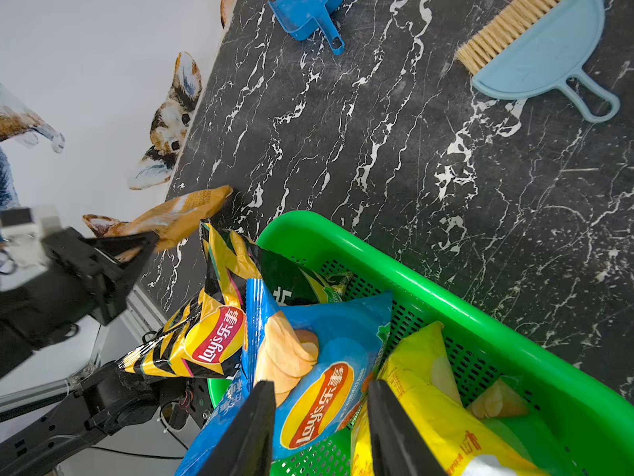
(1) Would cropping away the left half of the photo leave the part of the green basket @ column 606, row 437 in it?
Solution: yes
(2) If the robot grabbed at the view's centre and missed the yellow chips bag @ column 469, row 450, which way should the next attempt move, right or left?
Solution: right
